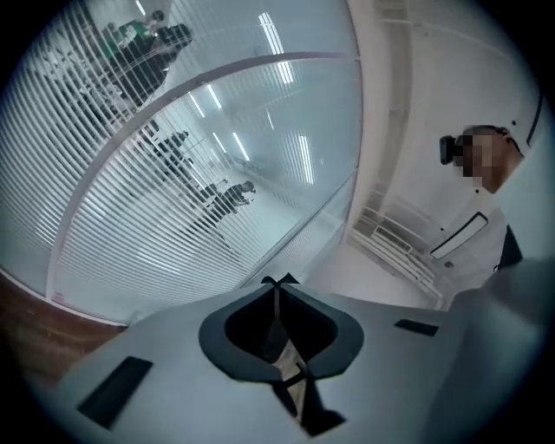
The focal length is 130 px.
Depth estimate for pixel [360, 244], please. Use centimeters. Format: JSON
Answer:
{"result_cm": 287.9}
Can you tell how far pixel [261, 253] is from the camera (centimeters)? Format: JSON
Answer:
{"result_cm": 90.1}
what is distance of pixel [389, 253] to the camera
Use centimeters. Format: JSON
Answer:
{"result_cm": 221.0}
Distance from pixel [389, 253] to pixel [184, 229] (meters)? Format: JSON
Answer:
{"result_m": 3.316}
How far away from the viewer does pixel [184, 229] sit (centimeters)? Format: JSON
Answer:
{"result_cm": 44.3}
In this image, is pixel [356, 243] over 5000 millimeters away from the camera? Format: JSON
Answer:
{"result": false}
